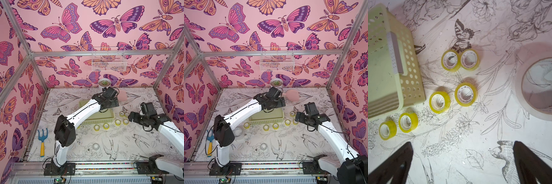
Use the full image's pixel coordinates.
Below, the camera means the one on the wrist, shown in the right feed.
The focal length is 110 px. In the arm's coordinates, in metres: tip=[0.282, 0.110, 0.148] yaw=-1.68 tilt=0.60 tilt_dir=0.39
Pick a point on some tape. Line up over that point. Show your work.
Tape: at (466, 94)
Where the gripper would land: (484, 117)
Error right in the picture ≈ -0.039 m
Error up in the picture ≈ 0.048 m
Picture right, in the arm's axes = (cos(yaw), sin(yaw)) = (cos(-1.68), sin(-1.68)) = (-0.109, -0.994)
Picture up, in the arm's axes = (-sin(yaw), cos(yaw)) = (0.994, -0.109)
Move = error right × picture right + error up × picture up = -0.039 × (-0.109, -0.994) + 0.048 × (0.994, -0.109) = (0.052, 0.034) m
New position = tip + move = (0.282, 0.110) + (0.052, 0.034) = (0.334, 0.144) m
Length of the move = √(0.052² + 0.034²) = 0.062 m
Lined up before the move (within 0.02 m)? 0.062 ≥ 0.02, so no
